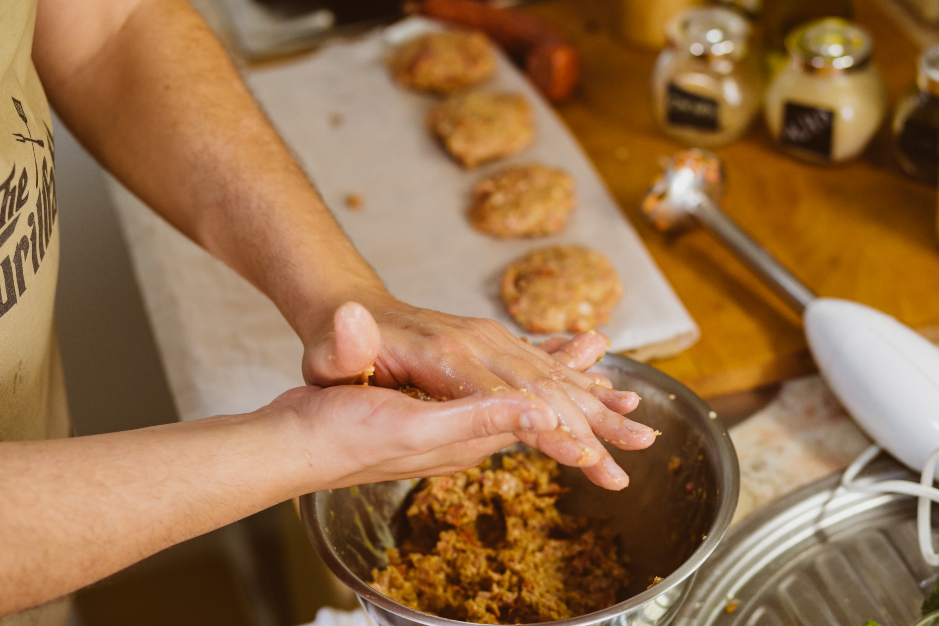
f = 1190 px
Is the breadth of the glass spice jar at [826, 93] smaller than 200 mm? Yes.
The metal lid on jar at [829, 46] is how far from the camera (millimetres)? About 834 mm.
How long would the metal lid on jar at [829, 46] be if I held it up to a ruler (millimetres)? About 61 mm.
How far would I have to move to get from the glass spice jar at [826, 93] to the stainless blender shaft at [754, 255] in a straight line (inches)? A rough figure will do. About 6 in.
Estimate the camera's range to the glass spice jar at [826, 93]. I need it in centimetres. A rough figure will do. About 84 cm.
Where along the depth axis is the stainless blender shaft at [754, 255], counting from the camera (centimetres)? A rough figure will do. About 79 cm.
